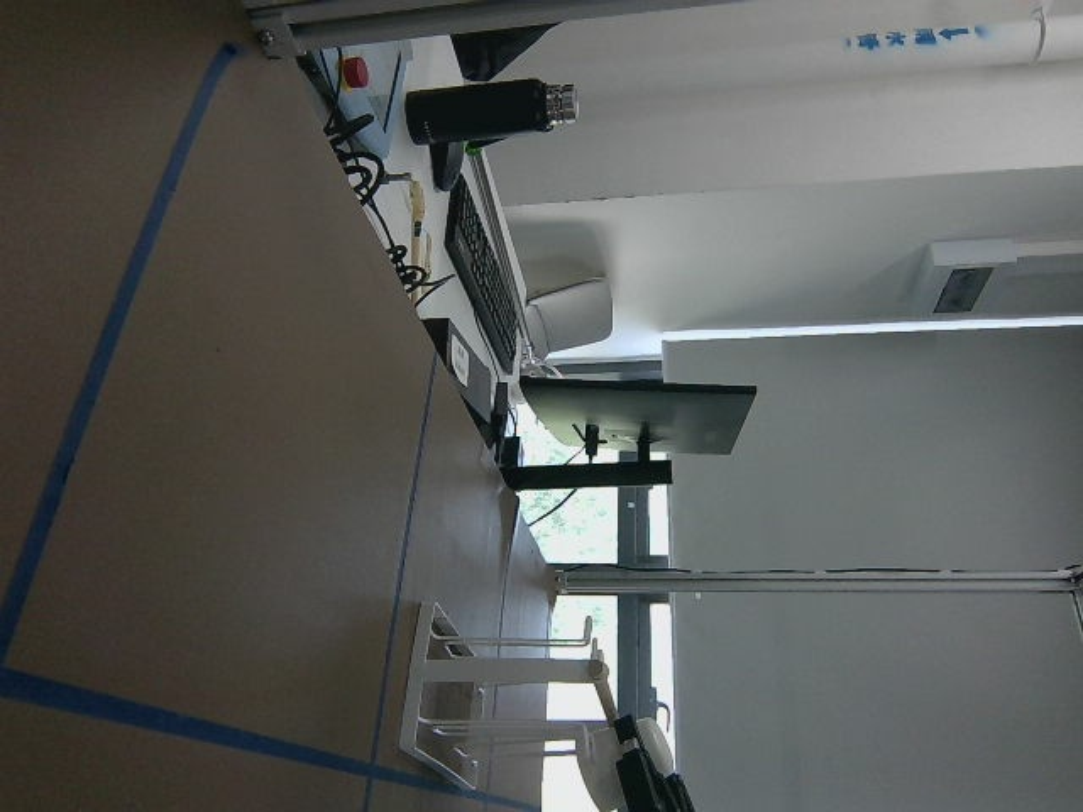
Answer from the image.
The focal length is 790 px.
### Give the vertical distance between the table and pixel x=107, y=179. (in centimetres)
Relative to the table, the height of pixel x=107, y=179 is 0.0 centimeters.

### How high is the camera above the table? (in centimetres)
The lens's height over the table is 25.0 centimeters.

